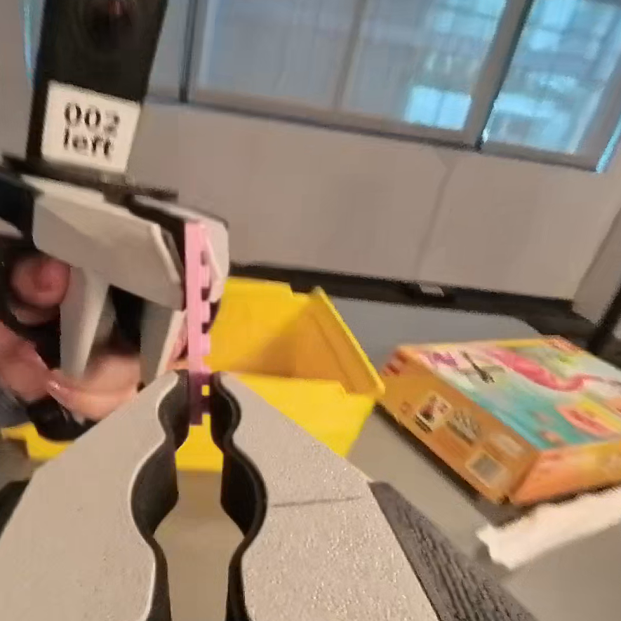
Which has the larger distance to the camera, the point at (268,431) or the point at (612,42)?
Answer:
The point at (612,42).
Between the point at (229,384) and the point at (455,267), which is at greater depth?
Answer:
The point at (455,267).
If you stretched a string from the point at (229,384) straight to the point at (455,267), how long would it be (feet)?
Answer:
Approx. 11.6 feet.
